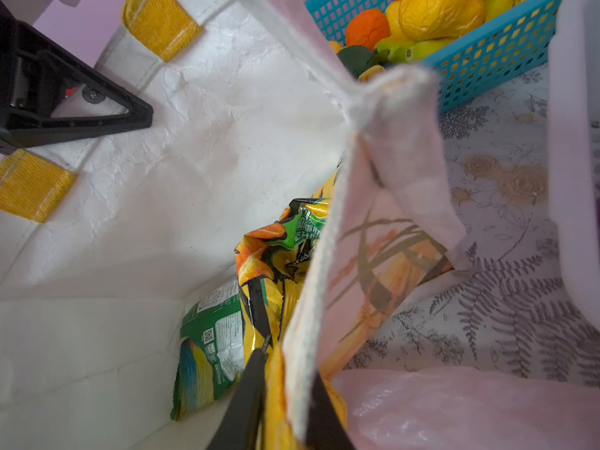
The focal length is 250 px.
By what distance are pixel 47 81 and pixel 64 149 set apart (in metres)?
0.035

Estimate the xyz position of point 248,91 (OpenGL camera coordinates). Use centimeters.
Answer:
(-3.5, 8.3, -16.3)

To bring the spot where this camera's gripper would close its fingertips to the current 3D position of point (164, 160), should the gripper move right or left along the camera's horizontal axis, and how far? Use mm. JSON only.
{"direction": "left", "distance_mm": 91}

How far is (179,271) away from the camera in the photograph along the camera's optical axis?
0.267 metres

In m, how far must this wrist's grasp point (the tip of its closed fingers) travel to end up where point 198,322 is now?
0.200

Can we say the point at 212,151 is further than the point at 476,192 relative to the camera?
No

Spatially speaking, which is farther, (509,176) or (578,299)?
(509,176)

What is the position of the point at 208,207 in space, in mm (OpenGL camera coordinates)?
(-87, 16, -230)

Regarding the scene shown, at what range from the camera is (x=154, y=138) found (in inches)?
6.45

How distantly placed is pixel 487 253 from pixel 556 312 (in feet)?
0.191

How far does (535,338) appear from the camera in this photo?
0.702 feet

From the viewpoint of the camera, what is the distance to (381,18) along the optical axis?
34.5cm

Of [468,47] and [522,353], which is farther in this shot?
[468,47]

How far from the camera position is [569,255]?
143mm

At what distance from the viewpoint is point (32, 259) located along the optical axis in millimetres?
164

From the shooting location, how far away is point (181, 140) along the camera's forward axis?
0.564ft

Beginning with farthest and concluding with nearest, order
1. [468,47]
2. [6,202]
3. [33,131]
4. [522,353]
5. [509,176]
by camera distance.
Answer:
1. [509,176]
2. [468,47]
3. [522,353]
4. [6,202]
5. [33,131]

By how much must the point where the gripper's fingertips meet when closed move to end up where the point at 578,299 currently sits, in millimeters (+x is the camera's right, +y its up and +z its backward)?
(145, 14, -41)

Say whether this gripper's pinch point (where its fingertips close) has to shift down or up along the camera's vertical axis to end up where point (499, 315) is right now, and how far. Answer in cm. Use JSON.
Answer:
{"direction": "down", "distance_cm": 2.3}

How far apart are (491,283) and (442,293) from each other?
0.127ft

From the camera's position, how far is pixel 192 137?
0.175m

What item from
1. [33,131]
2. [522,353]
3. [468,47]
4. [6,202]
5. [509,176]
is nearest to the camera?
[33,131]

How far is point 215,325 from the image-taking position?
0.247 m

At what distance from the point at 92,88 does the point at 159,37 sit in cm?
4.7

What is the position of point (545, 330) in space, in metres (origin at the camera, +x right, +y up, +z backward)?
(0.189, -0.076, -0.214)

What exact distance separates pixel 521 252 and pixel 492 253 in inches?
0.77

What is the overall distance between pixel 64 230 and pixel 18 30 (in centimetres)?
11.1
